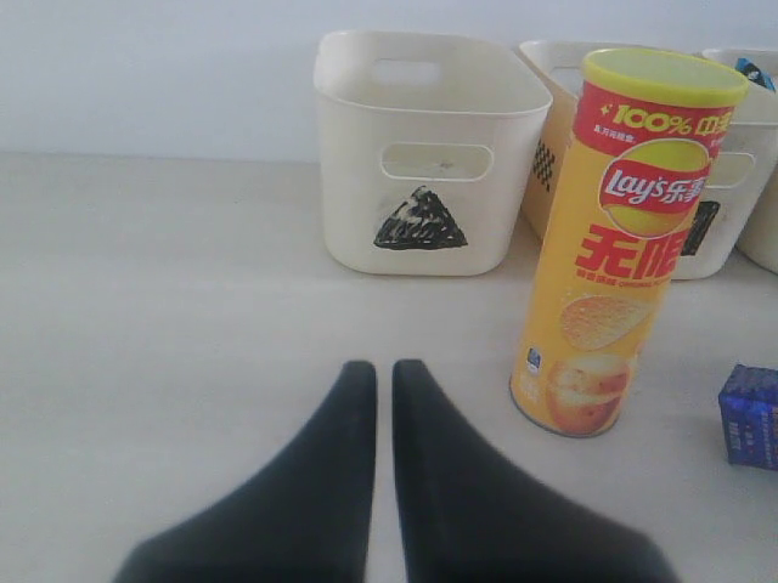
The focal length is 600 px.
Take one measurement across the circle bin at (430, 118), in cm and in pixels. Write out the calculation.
Actual span ≈ 15.0 cm
Edges: (319, 150), (531, 158)
Span in pixels = √((531 - 319)² + (158 - 150)²) = 212 px
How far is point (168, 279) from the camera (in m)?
0.45
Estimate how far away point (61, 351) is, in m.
0.38
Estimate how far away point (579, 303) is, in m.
0.29
